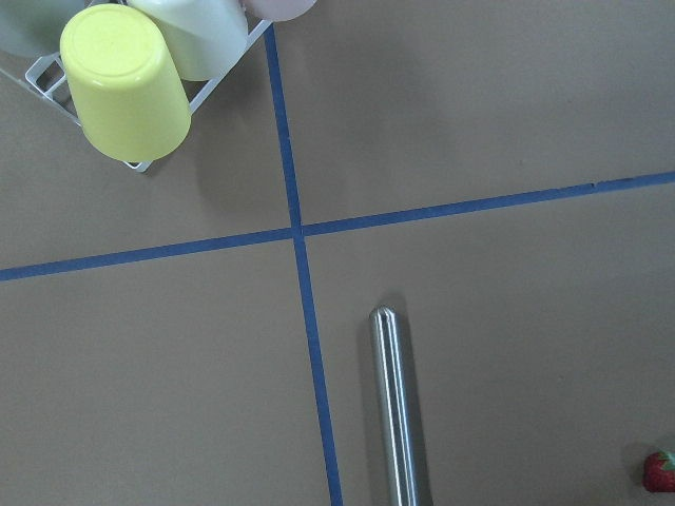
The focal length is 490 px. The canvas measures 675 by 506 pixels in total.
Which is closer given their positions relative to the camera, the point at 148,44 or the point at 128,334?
the point at 148,44

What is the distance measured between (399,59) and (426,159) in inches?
3.71

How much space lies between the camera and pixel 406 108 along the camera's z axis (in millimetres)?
437

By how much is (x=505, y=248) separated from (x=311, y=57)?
241 millimetres

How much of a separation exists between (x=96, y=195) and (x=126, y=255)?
0.194 feet

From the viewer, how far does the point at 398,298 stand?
0.42m

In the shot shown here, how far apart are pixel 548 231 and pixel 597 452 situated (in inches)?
7.61

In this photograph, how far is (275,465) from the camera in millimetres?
412

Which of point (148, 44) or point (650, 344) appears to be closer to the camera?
point (148, 44)

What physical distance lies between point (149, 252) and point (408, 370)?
0.24m

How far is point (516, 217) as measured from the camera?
16.95 inches

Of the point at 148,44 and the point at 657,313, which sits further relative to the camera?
the point at 657,313

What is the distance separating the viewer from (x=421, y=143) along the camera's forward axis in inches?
17.10

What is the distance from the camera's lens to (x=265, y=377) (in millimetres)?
418

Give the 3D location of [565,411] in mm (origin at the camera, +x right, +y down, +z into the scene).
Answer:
(195, 133, 418)

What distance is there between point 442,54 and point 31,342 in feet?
1.44

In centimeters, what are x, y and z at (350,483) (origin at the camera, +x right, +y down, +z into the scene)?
(1.1, 19.1, 41.2)

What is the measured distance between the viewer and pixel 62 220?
42.5 centimetres

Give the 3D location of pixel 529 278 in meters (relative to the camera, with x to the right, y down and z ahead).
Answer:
(0.167, 0.020, 0.427)

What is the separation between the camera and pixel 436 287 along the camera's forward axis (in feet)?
1.40

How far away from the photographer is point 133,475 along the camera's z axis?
41.0 centimetres
